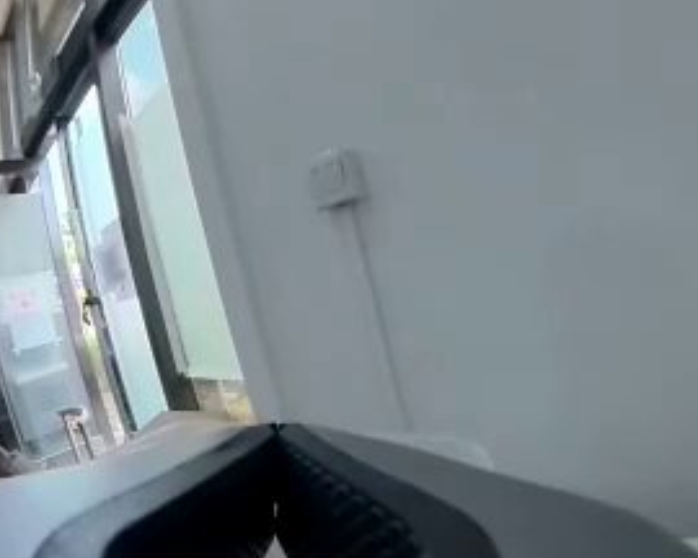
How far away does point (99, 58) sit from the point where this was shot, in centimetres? That's 150.6 centimetres.
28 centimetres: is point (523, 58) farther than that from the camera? Yes
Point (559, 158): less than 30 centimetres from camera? No
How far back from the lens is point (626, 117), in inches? 16.5 inches from the camera.
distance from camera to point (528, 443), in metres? I'd say 0.579 metres.
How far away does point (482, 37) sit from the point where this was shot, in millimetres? Roughly 486 millimetres from the viewpoint.
